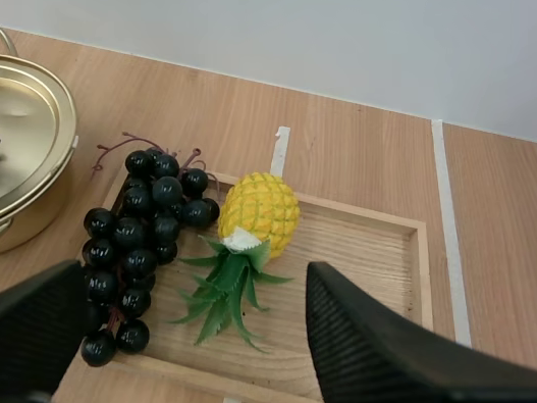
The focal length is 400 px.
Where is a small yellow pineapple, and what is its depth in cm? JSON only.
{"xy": [260, 204], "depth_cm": 27.4}
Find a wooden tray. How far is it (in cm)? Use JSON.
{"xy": [377, 249], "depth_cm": 32.7}
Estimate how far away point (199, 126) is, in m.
0.399
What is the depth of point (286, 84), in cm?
43.9
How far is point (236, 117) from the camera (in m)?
0.410
